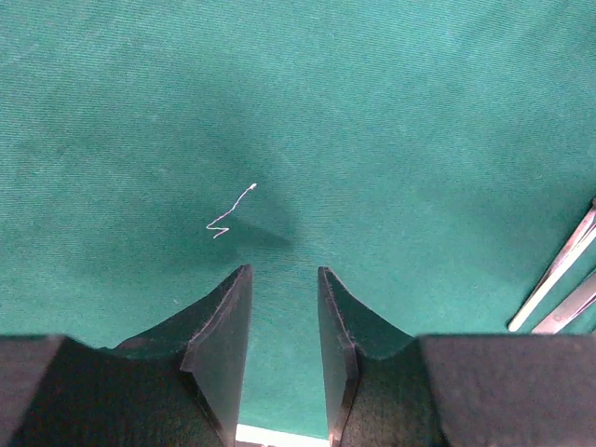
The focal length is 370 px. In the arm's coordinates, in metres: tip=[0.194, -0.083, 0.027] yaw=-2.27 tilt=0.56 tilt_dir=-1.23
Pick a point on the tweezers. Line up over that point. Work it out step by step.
Tweezers: at (562, 260)
Spot straight below the gripper: (275, 258)
Offset right in the image ≈ 0.174 m
Offset up in the image ≈ -0.026 m
Image right, in the arm's axes = (cos(yaw), sin(yaw)) = (cos(-2.27), sin(-2.27)) = (-0.644, -0.765)
Image up, in the arm's axes = (-sin(yaw), cos(yaw)) = (0.765, -0.644)
Move = offset right · image right + offset up · image up = 0.174 · (-0.644, -0.765) + (-0.026) · (0.765, -0.644) = (-0.132, -0.116) m
Goal = tip + move = (0.194, -0.083) + (-0.132, -0.116) = (0.062, -0.199) m
Length of the move = √((-0.132)² + (-0.116)²) = 0.176 m
Lined up before moving (within 0.02 m)? 0.176 ≥ 0.02, so no
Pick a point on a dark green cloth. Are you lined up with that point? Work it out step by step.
Dark green cloth: at (413, 137)
Spot straight below the gripper: (275, 258)
Offset right in the image ≈ 0.063 m
Offset up in the image ≈ 0.050 m
Image right, in the arm's axes = (cos(yaw), sin(yaw)) = (cos(-2.27), sin(-2.27)) = (-0.644, -0.765)
Image up, in the arm's axes = (-sin(yaw), cos(yaw)) = (0.765, -0.644)
Move = offset right · image right + offset up · image up = 0.063 · (-0.644, -0.765) + 0.050 · (0.765, -0.644) = (-0.002, -0.080) m
Goal = tip + move = (0.194, -0.083) + (-0.002, -0.080) = (0.192, -0.163) m
Length of the move = √((-0.002)² + (-0.080)²) = 0.080 m
Lined up (within 0.02 m)? 0.080 ≥ 0.02, so no
